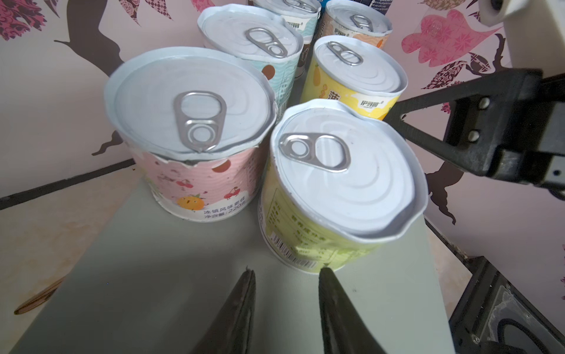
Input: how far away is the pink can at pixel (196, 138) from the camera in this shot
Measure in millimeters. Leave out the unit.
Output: 82
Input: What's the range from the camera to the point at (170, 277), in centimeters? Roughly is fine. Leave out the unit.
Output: 10
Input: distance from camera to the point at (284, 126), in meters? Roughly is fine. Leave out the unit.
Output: 0.10
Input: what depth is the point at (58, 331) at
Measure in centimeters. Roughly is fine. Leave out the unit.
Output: 8
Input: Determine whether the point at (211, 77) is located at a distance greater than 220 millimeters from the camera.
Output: no
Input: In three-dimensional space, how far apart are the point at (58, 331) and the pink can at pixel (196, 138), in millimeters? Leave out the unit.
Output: 97
